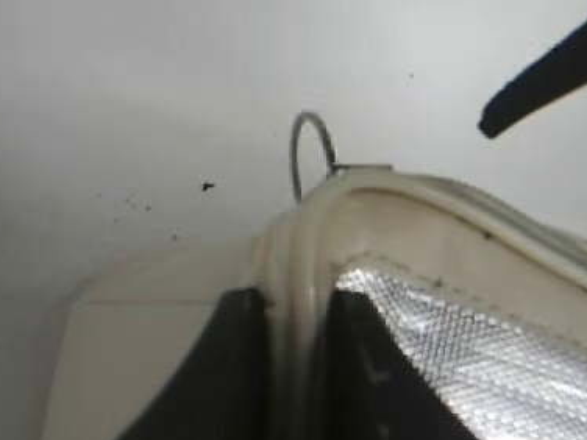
point (149,100)/point (550,16) closer to camera: Point (149,100).
sensor-to-point (362,5) distance: 29.5 cm.
camera range gap point (414,49) over point (258,425): 20.1 cm.
range to point (328,120): 28.4 cm.
point (55,323) z distance from camera: 24.3 cm.
